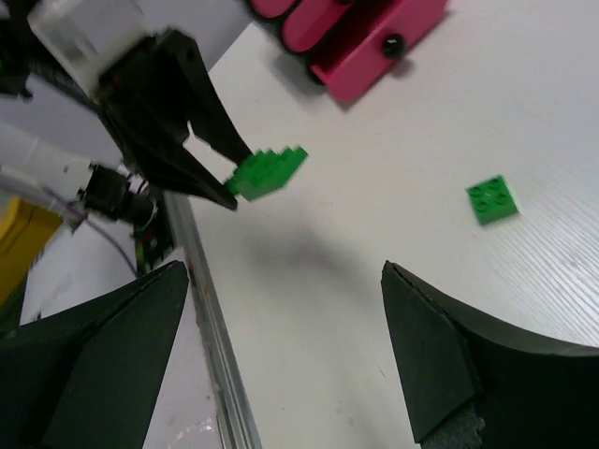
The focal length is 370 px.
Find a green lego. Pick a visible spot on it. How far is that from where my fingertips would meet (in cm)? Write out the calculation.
Where the fingertips would meet: at (284, 271), depth ≈ 14.9 cm
Green lego: at (491, 200), depth ≈ 31.2 cm
Forward = object depth - fingertip depth = 31.2 - 14.9 = 16.3 cm
Right of the fingertips ≈ 17.1 cm
Down from the fingertips ≈ -4.2 cm
Straight-line distance = sqrt(forward^2 + right^2 + down^2) = sqrt(16.3^2 + 17.1^2 + (-4.2)^2) = 24.0 cm
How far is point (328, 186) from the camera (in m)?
0.463
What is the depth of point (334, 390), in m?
0.353
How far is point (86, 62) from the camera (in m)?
0.215
